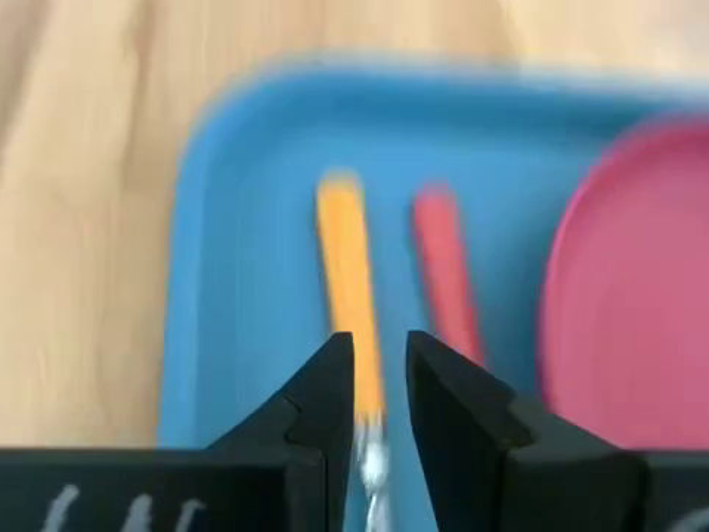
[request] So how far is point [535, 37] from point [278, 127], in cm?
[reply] 15.3 centimetres or so.
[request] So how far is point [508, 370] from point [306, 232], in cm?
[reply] 8.9 centimetres or so.
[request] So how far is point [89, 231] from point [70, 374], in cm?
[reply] 5.1 centimetres or so.
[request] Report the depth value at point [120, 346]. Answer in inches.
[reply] About 5.9 inches from the camera.
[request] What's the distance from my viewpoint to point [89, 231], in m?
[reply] 0.164 metres.
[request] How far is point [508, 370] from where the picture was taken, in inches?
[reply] The camera is 6.8 inches from point [508, 370].
